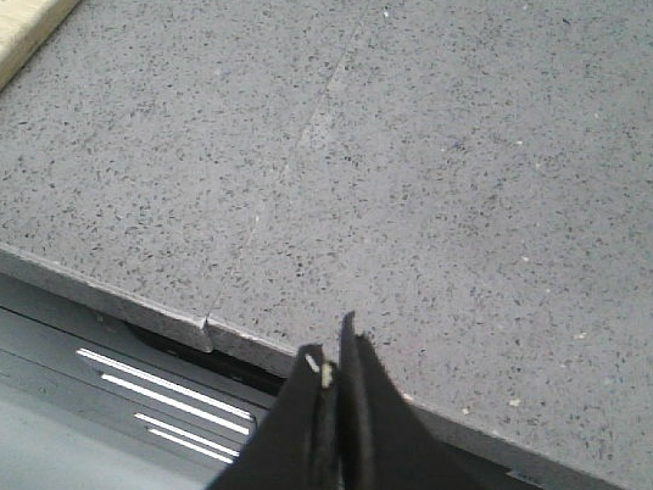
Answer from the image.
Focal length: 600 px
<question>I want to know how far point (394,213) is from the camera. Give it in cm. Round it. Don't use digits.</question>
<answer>thirty-one centimetres</answer>
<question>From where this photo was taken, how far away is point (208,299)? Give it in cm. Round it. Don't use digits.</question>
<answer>twenty-eight centimetres</answer>
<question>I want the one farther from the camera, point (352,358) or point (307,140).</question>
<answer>point (307,140)</answer>
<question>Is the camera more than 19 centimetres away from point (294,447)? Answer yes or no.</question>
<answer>no</answer>
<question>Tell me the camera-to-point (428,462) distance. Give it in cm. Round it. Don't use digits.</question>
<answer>seven centimetres</answer>
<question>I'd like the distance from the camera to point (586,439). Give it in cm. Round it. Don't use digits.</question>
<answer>twenty-six centimetres</answer>
